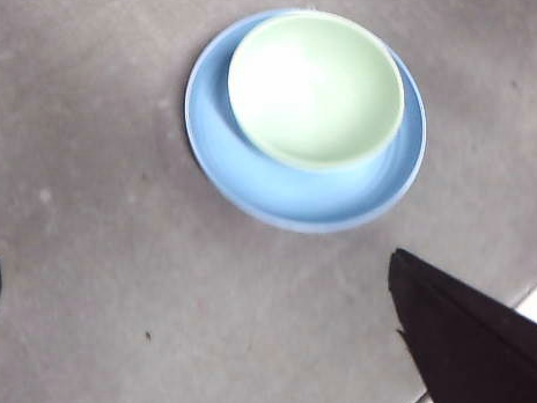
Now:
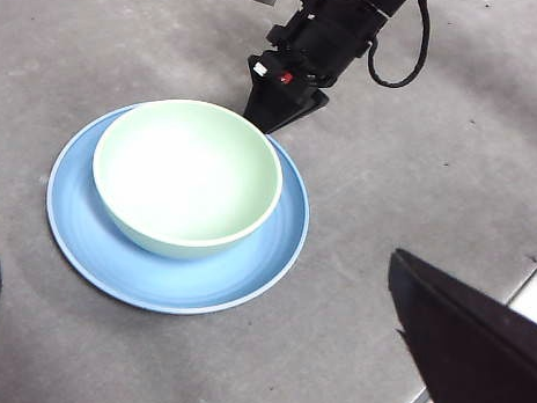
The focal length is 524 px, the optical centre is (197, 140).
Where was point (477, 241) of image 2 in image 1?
[490, 244]
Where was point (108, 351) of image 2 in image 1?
[118, 381]
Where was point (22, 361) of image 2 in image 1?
[43, 394]
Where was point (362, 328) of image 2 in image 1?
[357, 348]
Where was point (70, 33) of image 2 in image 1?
out of view
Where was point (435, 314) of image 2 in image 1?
on the gripper
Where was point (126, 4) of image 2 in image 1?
out of view
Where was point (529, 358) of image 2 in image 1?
on the gripper
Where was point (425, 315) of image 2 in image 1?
on the gripper
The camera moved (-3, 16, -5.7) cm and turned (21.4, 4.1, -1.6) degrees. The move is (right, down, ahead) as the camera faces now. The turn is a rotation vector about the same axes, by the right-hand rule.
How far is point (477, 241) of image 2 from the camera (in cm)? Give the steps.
Same point in image 1: (490, 244)
Lens distortion: small
With the camera's turn undone = (490, 244) rotated by (-21.4, -4.1, 1.6) degrees = (479, 475)
Disparity in y = 475 − 241 = 234 px
Pixels from centre = 475 − 140 = 335 px
Depth = (focal length × move down − pixels from centre × move ahead) / disparity = (524 × 16 − 335 × (-5.7)) / 234 = (8384 − (-1909.5)) / 234 = 10293.5 / 234 = 44.0 cm
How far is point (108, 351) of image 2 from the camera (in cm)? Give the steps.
Same point in image 1: (118, 381)
Lens distortion: small
With the camera's turn undone = (118, 381) rotated by (-21.4, -4.1, 1.6) degrees = (35, 688)
Disparity in y = 688 − 351 = 337 px
Pixels from centre = 688 − 140 = 548 px
Depth = (focal length × move down − pixels from centre × move ahead) / disparity = (524 × 16 − 548 × (-5.7)) / 337 = (8384 − (-3123.6)) / 337 = 11507.6 / 337 = 34.1 cm
